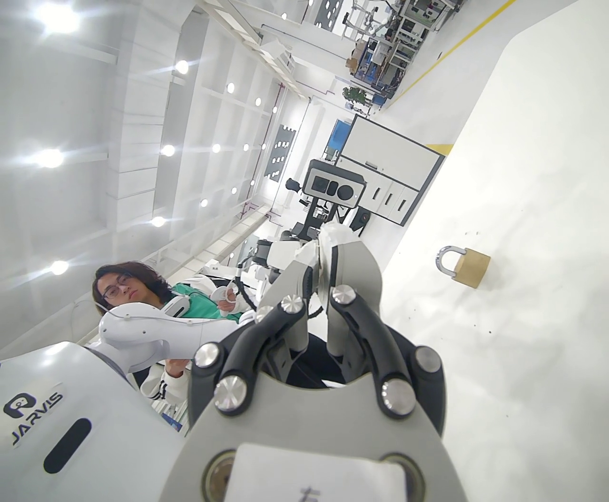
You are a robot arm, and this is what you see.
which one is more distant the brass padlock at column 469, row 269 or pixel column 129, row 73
pixel column 129, row 73
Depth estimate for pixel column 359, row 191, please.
approx. 0.8 feet
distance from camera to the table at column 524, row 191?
approx. 0.9 feet
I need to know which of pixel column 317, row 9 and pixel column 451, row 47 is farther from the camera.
pixel column 317, row 9
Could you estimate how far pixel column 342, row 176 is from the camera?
approx. 0.8 feet
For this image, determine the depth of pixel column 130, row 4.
approx. 7.8 feet
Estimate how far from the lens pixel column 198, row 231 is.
approx. 18.3 feet
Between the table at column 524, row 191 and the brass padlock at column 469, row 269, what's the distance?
approx. 0.4 feet
